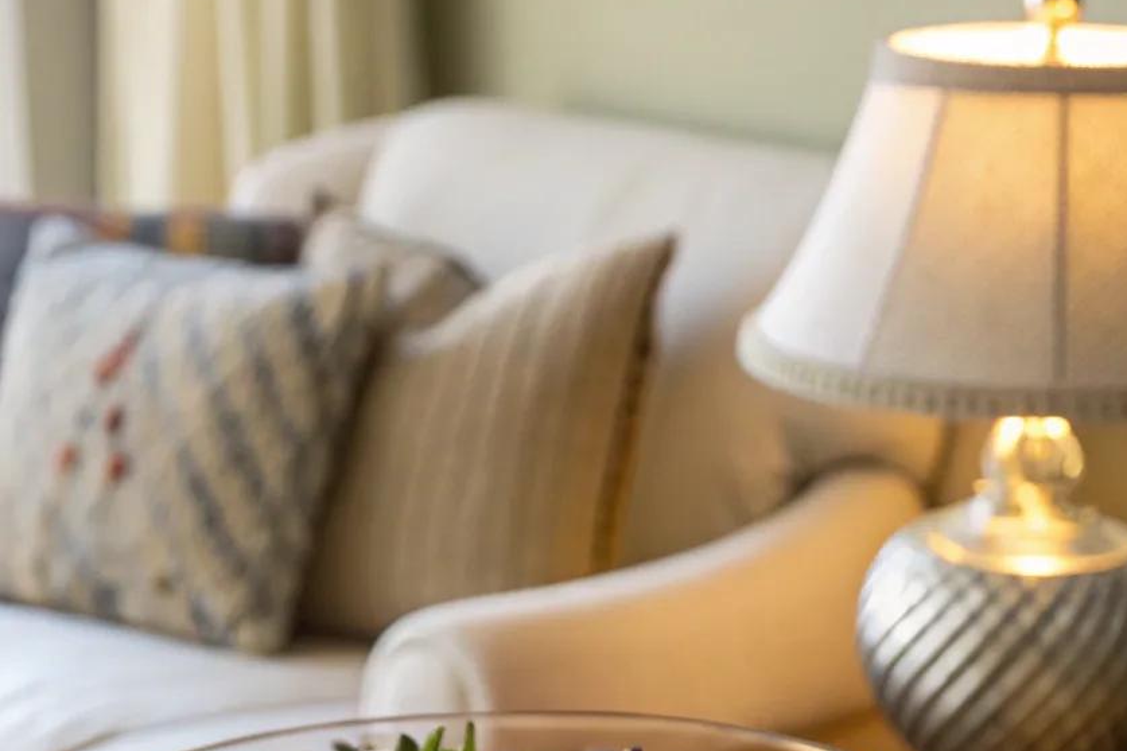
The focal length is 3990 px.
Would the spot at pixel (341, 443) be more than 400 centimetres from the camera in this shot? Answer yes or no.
no
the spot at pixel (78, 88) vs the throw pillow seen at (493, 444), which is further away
the spot at pixel (78, 88)
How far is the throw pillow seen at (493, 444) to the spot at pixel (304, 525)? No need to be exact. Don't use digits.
fourteen centimetres
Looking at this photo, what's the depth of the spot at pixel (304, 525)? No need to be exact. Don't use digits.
two hundred fifty-nine centimetres
